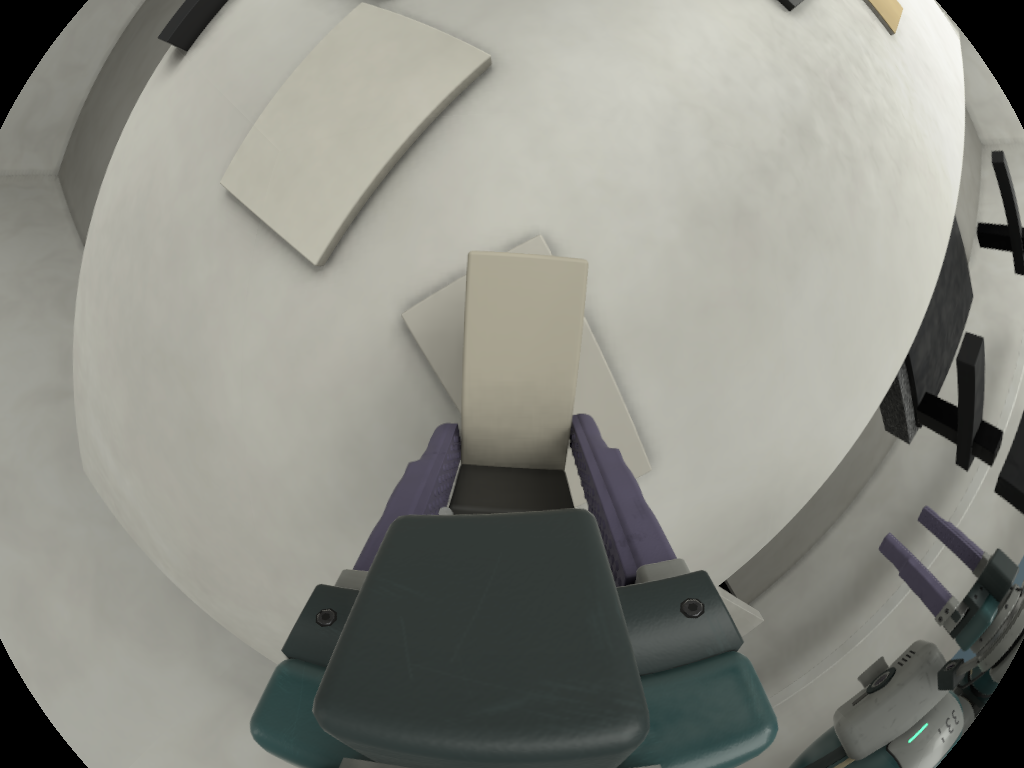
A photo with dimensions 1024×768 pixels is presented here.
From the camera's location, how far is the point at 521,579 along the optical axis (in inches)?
1.39

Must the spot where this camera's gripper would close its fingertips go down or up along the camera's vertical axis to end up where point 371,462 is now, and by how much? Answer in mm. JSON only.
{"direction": "down", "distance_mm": 49}

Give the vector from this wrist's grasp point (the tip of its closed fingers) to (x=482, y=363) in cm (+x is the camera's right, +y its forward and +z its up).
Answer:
(-1.4, -2.2, 3.3)

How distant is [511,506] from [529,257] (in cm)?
9.9

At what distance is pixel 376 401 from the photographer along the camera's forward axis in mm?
281

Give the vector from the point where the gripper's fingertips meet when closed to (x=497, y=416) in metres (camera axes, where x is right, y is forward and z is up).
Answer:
(-0.008, -0.015, 0.010)

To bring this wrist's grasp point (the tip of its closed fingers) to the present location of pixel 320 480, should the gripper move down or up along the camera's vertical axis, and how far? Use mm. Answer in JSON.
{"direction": "down", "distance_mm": 75}

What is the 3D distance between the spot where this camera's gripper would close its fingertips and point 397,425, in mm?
157

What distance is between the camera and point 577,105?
0.205 m

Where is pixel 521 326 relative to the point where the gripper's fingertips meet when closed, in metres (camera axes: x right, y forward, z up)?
(0.003, -0.026, 0.048)

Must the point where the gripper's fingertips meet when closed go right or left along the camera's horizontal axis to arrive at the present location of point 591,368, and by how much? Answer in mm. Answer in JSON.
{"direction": "right", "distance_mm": 59}

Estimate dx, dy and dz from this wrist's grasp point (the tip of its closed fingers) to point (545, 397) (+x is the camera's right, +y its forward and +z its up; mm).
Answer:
(13, -18, 19)

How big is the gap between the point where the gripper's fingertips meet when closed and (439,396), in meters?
0.128

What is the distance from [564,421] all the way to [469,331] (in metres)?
0.057

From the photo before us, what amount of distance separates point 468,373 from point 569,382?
4.3 cm

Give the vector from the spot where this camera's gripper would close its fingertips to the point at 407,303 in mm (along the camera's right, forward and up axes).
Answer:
(-83, 89, 87)

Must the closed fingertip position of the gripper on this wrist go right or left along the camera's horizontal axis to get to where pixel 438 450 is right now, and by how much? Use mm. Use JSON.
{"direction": "left", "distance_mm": 31}

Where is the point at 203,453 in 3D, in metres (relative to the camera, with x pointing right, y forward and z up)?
(-0.391, 0.307, -0.088)

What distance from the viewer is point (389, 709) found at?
1.9 centimetres

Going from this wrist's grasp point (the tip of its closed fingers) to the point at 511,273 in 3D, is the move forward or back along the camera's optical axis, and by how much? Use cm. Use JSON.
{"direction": "back", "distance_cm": 3.3}
